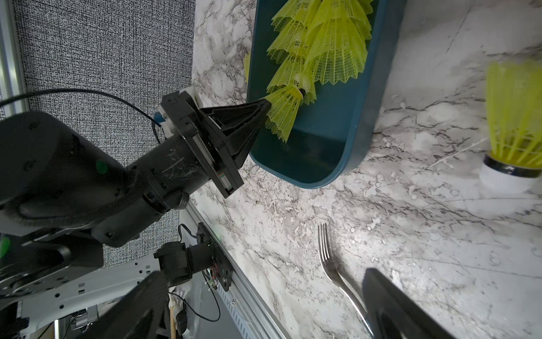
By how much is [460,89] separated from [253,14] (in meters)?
0.338

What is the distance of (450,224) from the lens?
18.0 cm

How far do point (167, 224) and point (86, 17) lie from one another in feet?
2.087

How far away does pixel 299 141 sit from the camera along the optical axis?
29.9 cm

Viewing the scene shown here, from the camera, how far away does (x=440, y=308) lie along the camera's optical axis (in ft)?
0.616

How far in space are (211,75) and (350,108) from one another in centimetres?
40.2

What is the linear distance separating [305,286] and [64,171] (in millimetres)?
307

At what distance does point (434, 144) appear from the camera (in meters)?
0.184

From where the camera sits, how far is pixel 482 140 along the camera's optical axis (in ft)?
0.534

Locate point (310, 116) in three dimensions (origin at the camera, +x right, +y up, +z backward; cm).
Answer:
(5.3, 6.8, -28.0)

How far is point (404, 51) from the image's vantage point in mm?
197

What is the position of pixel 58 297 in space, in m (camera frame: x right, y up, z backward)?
(-0.353, -0.199, -0.323)

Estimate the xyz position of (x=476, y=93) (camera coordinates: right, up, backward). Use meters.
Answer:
(0.159, 0.055, -0.164)

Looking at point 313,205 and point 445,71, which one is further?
point 313,205

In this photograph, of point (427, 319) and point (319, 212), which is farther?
point (319, 212)

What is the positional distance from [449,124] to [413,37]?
0.266 feet

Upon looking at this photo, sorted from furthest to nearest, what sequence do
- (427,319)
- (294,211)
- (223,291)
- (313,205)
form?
1. (223,291)
2. (294,211)
3. (313,205)
4. (427,319)

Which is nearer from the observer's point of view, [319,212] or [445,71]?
[445,71]

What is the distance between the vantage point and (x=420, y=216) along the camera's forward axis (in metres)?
0.196

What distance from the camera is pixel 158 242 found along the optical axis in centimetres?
79.1

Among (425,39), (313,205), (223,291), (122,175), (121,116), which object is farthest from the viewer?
(121,116)

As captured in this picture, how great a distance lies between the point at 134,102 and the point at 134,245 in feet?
1.577

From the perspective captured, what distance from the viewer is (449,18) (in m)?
0.173
